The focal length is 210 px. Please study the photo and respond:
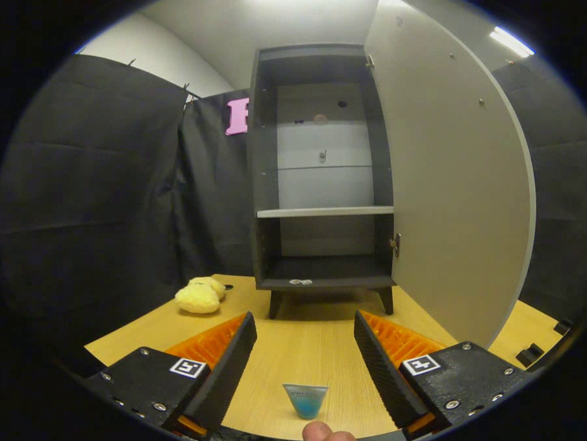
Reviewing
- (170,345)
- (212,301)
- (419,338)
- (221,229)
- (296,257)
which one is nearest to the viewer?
(419,338)

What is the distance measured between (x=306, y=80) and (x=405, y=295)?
3.215 feet

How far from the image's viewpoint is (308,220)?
2.288ft

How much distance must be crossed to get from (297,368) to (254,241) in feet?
1.059

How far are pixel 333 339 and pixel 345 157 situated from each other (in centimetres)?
64.8

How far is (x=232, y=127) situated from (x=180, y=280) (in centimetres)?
102.9

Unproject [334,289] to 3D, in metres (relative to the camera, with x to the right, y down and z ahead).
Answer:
(0.094, 0.182, 0.464)

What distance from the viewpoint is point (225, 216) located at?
3.410 ft

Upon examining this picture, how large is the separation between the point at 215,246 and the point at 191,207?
26.6 centimetres

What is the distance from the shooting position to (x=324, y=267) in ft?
1.931

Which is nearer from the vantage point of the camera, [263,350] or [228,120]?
[263,350]

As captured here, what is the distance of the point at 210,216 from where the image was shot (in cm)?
103.5

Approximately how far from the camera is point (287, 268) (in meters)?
0.600

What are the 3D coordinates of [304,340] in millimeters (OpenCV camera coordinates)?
(21, 303, 400)

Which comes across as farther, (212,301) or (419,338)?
(212,301)

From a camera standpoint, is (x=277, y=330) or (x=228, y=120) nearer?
(x=277, y=330)

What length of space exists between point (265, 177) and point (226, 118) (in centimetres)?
87.8

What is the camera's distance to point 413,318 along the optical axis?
42.8 cm

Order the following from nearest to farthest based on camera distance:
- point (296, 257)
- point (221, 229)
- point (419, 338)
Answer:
point (419, 338)
point (296, 257)
point (221, 229)

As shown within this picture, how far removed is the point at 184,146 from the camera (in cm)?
104.0

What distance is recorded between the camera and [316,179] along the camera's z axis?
2.389ft

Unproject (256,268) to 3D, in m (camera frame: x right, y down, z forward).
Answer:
(-0.086, 0.128, 0.478)

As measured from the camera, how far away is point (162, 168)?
979 mm
